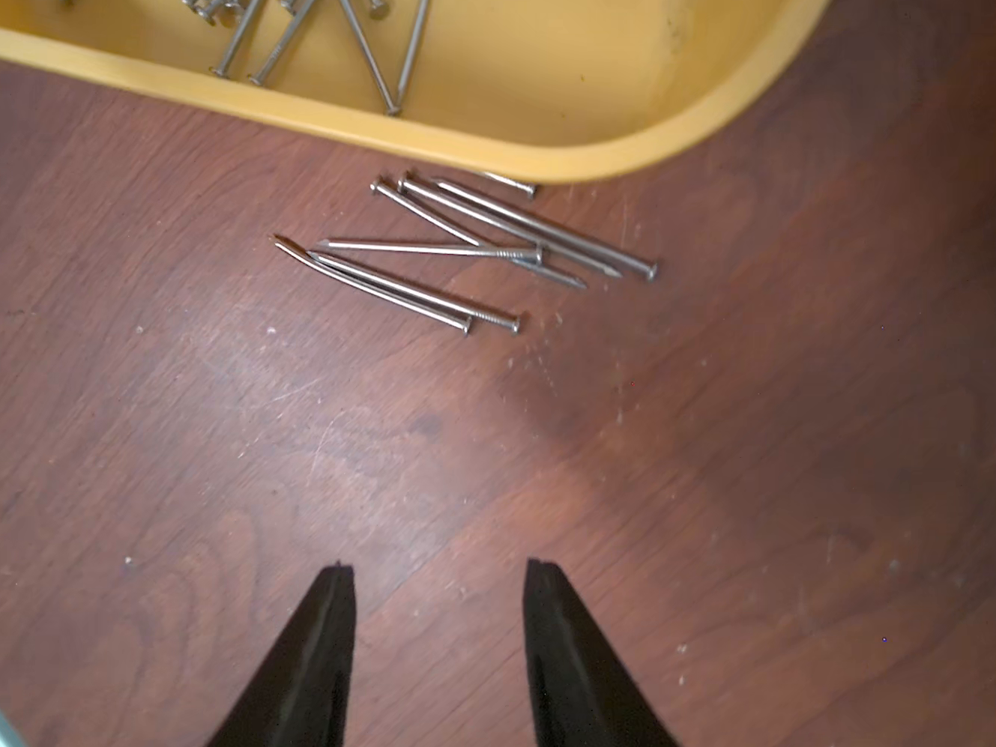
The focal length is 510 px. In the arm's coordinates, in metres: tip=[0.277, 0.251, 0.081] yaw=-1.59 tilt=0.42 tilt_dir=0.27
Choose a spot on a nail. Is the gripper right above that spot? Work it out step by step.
Nail: pixel (284, 245)
Where the gripper would land: (473, 458)
Error right in the image ≈ -0.065 m
Error up in the image ≈ 0.066 m
Image right, in the arm's axes = (cos(yaw), sin(yaw)) = (cos(-1.59), sin(-1.59)) = (-0.019, -1.000)
Image up, in the arm's axes = (-sin(yaw), cos(yaw)) = (1.000, -0.019)
Move = error right × image right + error up × image up = -0.065 × (-0.019, -1.000) + 0.066 × (1.000, -0.019) = (0.067, 0.064) m
Goal = tip + move = (0.277, 0.251) + (0.067, 0.064) = (0.344, 0.315) m
Length of the move = √(0.067² + 0.064²) = 0.093 m
Lined up (within 0.02 m)? 0.093 ≥ 0.02, so no
